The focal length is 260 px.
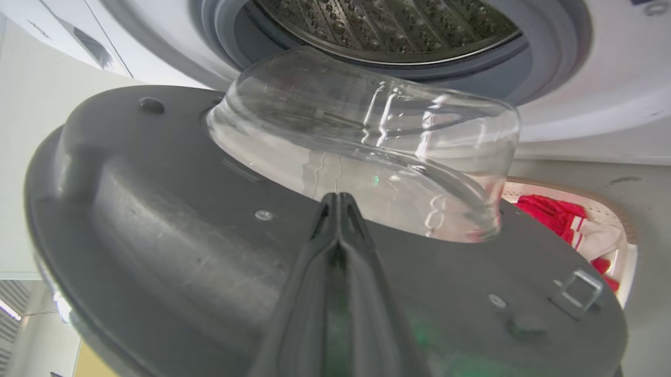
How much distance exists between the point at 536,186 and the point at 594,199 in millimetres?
83

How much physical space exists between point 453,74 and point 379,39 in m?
0.163

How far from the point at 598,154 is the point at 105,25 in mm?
625

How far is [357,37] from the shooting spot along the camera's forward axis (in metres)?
0.449

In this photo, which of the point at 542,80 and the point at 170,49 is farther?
the point at 170,49

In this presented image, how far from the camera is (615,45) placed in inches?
6.12

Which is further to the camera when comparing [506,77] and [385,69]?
[385,69]

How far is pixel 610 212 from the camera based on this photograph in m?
0.340

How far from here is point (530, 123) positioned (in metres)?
0.318

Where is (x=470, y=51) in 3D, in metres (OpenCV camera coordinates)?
(0.182, -0.179, 0.336)

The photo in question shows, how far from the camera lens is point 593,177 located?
425 millimetres

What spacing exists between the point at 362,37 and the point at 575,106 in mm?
328

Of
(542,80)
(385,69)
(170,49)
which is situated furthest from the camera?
(385,69)

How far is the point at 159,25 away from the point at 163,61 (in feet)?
0.206

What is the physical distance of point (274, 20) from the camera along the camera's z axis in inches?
13.67

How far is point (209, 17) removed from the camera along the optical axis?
21.6cm

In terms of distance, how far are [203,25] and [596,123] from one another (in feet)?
1.335

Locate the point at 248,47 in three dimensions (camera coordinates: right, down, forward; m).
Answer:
(-0.098, -0.163, 0.300)

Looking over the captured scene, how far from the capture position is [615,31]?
5.65 inches

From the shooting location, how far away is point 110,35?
0.241m

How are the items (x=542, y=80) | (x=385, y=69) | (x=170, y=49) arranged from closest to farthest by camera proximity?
(x=542, y=80) < (x=170, y=49) < (x=385, y=69)

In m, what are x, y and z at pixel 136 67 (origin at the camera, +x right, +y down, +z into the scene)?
(-0.241, -0.148, 0.313)
